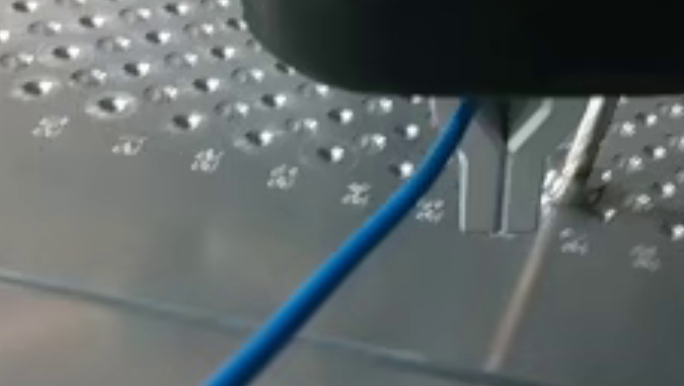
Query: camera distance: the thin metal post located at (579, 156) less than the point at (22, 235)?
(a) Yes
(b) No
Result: (b) No
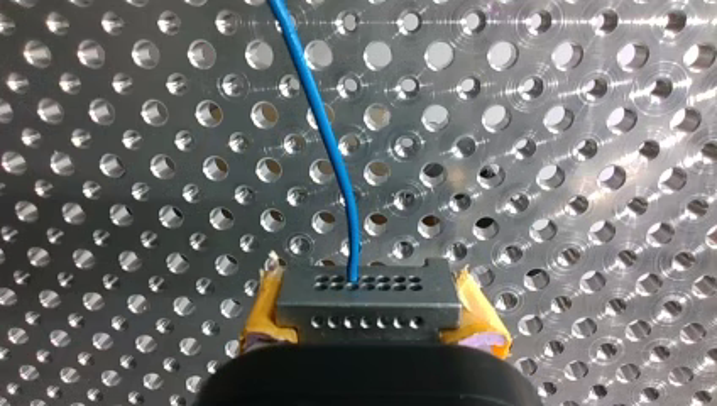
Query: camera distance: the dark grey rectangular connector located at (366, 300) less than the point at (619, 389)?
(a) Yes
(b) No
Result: (a) Yes
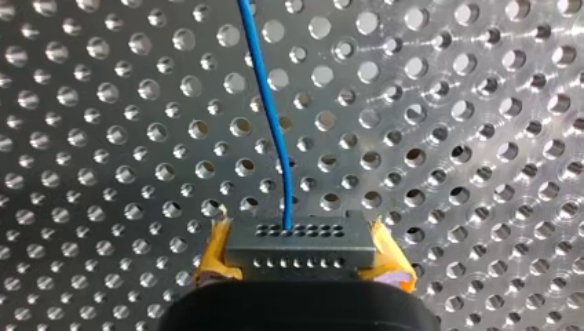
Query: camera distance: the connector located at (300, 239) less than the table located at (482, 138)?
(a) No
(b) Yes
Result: (b) Yes
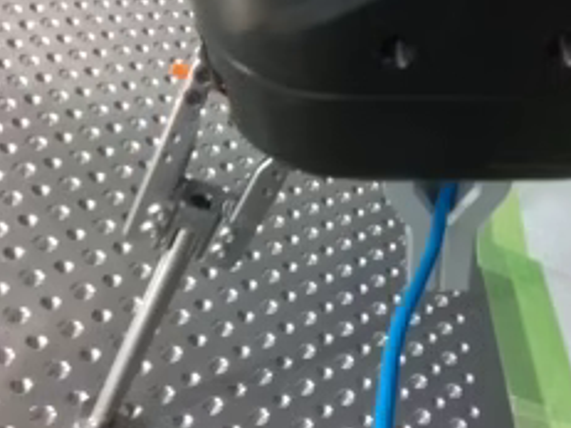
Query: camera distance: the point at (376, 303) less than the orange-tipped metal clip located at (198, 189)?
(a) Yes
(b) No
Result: (b) No
